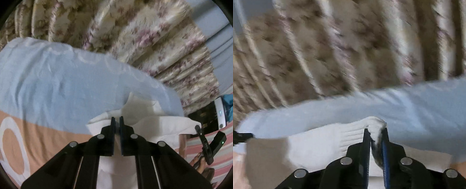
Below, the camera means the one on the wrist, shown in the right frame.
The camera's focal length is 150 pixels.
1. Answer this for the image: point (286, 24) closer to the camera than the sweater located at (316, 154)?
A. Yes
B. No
B. No
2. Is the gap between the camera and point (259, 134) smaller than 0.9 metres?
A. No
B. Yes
B. Yes
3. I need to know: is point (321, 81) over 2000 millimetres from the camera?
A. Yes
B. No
B. No
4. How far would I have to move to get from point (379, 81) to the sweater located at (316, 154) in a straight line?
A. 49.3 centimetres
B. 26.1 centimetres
A. 49.3 centimetres
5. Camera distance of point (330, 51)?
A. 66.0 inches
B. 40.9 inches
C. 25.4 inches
C. 25.4 inches
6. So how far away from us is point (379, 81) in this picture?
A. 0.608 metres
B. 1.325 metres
A. 0.608 metres
